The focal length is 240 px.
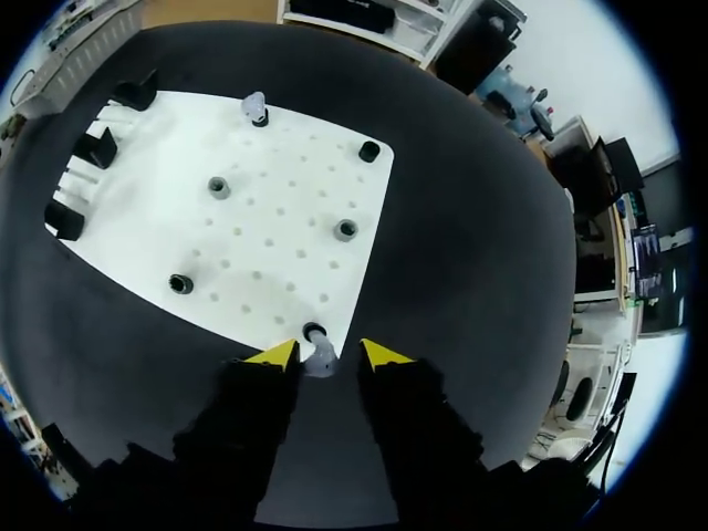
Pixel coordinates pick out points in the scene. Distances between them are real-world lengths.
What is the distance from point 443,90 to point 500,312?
0.827ft

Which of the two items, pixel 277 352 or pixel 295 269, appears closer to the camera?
pixel 277 352

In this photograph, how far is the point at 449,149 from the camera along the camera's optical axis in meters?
0.184

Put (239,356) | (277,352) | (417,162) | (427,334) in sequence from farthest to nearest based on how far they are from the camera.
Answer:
(417,162) → (427,334) → (239,356) → (277,352)

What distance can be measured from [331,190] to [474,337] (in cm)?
15.9

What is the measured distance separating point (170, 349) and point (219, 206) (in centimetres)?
9.6

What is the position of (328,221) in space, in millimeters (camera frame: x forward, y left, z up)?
(140, 6, 22)

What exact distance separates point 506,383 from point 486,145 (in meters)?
0.256

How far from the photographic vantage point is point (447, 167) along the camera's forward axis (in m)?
0.179

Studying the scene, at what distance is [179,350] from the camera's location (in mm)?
113

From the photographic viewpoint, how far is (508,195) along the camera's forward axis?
0.651 ft

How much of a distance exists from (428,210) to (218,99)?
7.42 inches

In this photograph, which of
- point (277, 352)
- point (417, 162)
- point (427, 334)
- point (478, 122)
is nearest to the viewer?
point (277, 352)

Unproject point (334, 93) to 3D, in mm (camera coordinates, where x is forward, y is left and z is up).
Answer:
(165, 3, 142)

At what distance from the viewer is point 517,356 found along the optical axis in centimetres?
17.3

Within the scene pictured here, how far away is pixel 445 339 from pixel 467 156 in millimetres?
171

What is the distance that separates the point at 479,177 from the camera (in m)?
0.189

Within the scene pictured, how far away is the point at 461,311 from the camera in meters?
0.161

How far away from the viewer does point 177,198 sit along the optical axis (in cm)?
11.9

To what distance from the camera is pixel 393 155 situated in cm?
16.0

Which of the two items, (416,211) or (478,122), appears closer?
(416,211)

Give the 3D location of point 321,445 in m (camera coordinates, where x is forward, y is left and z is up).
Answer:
(0.123, 0.012, -0.129)

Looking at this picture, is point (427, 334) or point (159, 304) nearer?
point (159, 304)
